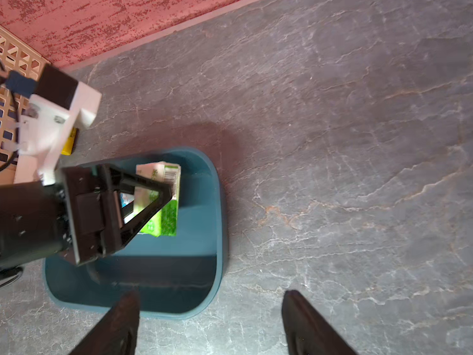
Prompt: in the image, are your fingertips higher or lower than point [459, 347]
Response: higher

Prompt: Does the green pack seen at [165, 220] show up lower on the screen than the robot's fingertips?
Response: no

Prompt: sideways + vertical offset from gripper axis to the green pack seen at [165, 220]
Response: 4.6 centimetres to the left; 4.7 centimetres down

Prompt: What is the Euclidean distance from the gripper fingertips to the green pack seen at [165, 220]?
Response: roughly 14.0 centimetres

